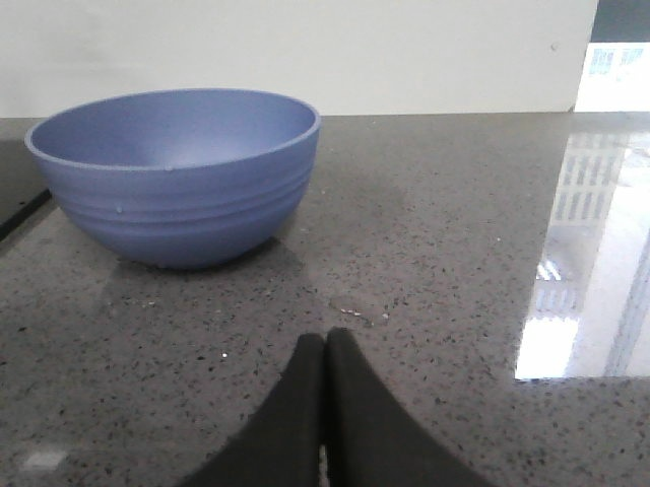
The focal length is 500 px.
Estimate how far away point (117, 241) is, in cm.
22.8
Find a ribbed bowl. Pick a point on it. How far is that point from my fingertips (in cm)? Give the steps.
Where the fingertips would meet: pixel (331, 367), depth ≈ 11.7 cm
Ribbed bowl: pixel (179, 178), depth ≈ 19.8 cm
Ahead = object depth - fingertip depth = 19.8 - 11.7 = 8.1 cm
Right of the fingertips ≈ -6.0 cm
Down from the fingertips ≈ -5.4 cm
Distance = sqrt(ahead^2 + right^2 + down^2) = sqrt(8.1^2 + (-6.0)^2 + (-5.4)^2) = 11.4 cm
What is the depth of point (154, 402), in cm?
19.2
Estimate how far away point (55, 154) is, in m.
0.267
